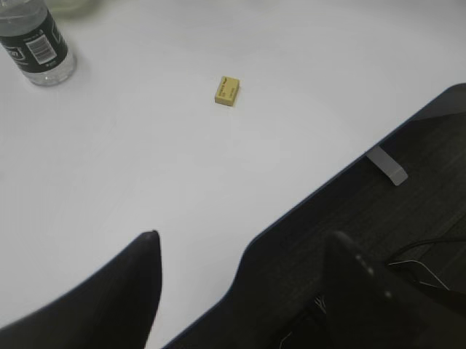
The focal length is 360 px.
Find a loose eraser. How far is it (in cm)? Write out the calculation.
Position in the image: (228, 91)
Edges: (223, 105), (230, 77)
Apparent size = √((230 - 223)² + (105 - 77)²) = 29 px
Physical size ≈ 3.4 cm
Distance = focal length · physical size / apparent size = 360 · 3.4 / 29 = 42.2 cm
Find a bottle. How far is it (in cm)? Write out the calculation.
Position in the image: (33, 40)
Edges: (8, 53), (57, 26)
Apparent size = √((57 - 8)² + (53 - 26)²) = 56 px
Physical size ≈ 5.4 cm
Distance = focal length · physical size / apparent size = 360 · 5.4 / 56 = 34.7 cm
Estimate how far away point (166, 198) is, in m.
0.349
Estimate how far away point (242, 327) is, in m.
0.938
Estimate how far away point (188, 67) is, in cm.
43.1
